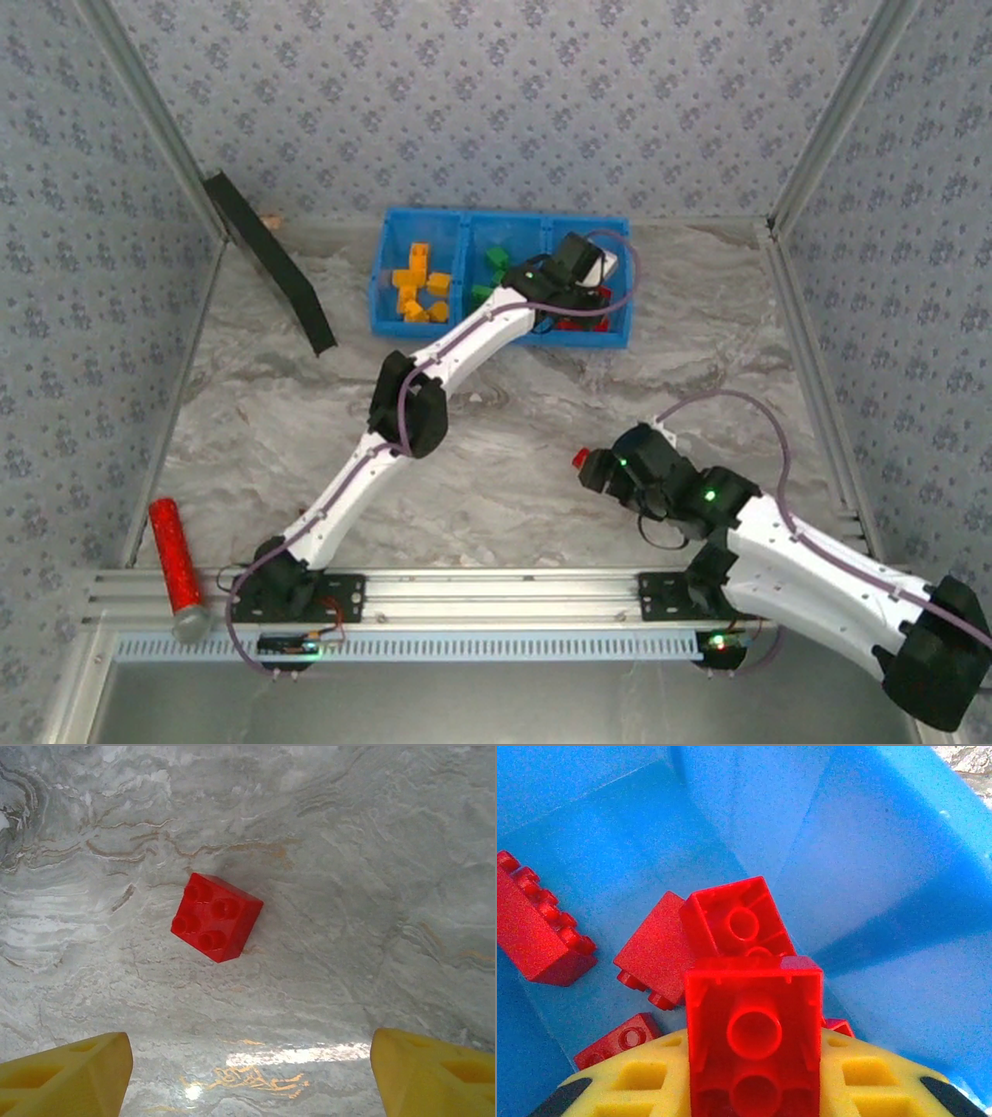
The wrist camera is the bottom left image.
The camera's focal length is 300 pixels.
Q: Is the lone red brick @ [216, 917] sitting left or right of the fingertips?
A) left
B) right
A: A) left
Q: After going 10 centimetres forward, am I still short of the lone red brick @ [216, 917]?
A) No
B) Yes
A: A) No
